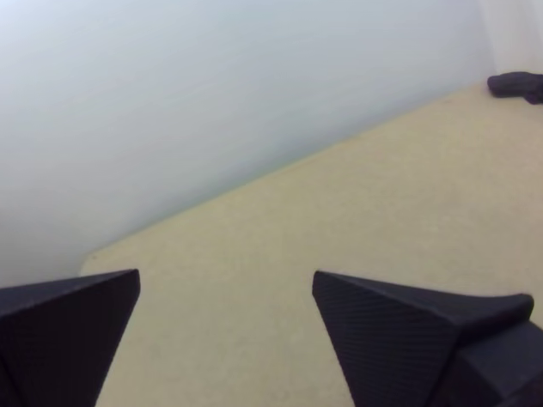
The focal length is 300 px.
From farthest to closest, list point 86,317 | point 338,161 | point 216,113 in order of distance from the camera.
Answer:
point 216,113, point 338,161, point 86,317

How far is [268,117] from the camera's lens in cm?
59.0

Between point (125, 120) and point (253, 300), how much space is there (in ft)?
1.355

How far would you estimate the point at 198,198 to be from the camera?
585 millimetres

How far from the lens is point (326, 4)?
1.825 feet

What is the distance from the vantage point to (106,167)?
0.498 metres

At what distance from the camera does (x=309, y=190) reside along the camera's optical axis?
1.329ft

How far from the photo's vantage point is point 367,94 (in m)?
0.662

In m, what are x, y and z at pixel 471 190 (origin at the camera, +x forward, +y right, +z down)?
(0.281, 0.229, -0.015)

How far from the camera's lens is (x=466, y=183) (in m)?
0.295

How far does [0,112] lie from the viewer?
37.6 cm

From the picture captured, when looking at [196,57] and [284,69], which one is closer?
[196,57]

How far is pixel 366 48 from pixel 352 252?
22.40 inches

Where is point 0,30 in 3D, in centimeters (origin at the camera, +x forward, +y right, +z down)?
(31.8, -51.5, -35.4)

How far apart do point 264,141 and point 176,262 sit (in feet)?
1.100

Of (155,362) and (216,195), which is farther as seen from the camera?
(216,195)

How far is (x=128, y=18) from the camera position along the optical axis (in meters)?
0.426

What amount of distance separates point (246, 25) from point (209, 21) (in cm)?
7.5

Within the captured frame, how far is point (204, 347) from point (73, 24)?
1.896 feet

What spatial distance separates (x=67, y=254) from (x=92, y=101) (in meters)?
0.324

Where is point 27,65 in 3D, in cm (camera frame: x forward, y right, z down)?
(37.3, -45.1, -27.0)

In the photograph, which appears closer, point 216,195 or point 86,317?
point 86,317

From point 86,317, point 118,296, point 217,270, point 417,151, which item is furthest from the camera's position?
point 417,151
